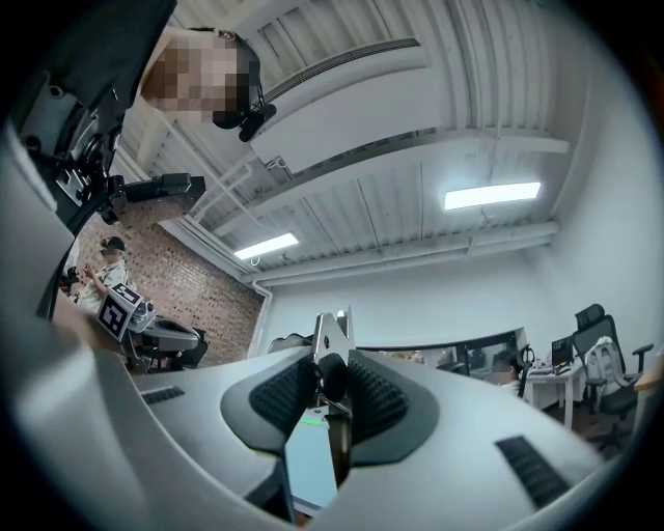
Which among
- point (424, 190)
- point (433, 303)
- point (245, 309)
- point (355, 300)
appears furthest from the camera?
point (245, 309)

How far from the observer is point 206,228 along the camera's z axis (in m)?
2.426

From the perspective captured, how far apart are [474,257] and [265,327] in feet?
13.065

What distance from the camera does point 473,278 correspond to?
1827 mm

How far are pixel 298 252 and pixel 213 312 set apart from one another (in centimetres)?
191.6

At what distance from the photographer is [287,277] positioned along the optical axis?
283.7cm

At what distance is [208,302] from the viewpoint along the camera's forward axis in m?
2.248

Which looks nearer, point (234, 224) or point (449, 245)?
point (449, 245)

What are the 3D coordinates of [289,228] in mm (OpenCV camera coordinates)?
(-668, -526, 2328)

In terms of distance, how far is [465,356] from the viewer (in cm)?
149.7

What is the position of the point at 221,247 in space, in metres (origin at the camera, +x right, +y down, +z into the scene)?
(-1.881, -0.257, 2.289)

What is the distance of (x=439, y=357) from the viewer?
168.0 cm

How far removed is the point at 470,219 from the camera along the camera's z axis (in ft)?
5.750

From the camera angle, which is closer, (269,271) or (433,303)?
(433,303)

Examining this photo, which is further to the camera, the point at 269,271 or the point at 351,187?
the point at 269,271

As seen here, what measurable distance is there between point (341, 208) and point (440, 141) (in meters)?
1.328

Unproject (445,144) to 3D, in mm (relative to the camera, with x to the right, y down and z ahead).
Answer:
(940, -988, 943)

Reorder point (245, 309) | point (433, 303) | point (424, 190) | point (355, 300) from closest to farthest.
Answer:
1. point (424, 190)
2. point (433, 303)
3. point (355, 300)
4. point (245, 309)

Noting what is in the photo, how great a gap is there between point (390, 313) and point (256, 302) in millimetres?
2853

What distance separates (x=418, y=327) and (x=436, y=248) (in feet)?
3.606

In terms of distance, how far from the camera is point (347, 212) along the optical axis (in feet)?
6.599

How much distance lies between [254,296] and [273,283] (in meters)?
0.764

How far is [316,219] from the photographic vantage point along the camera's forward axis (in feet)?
7.047
